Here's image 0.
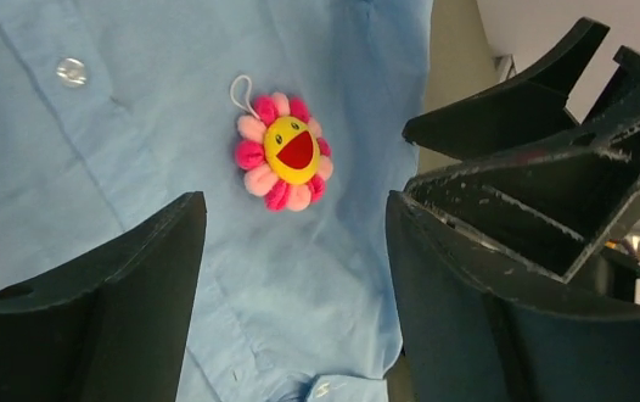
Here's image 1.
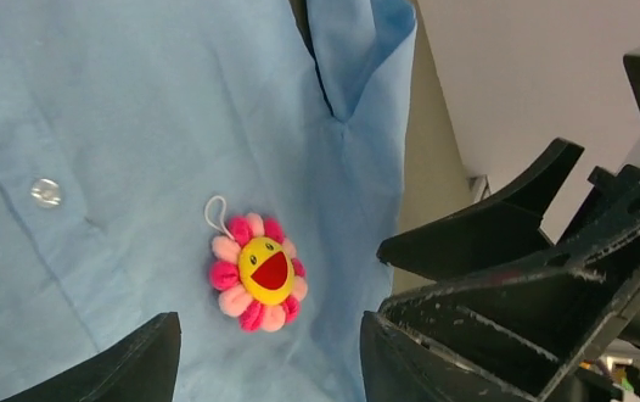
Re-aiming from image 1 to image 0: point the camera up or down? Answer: down
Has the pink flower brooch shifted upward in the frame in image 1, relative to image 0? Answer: no
